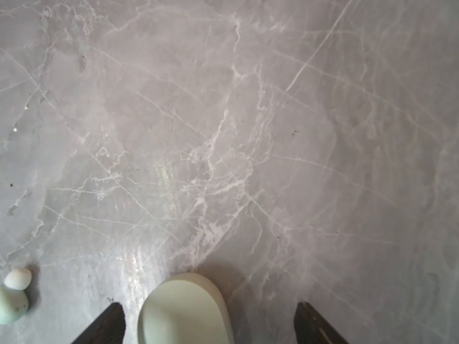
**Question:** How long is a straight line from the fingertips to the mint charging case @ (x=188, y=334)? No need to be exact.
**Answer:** 1cm

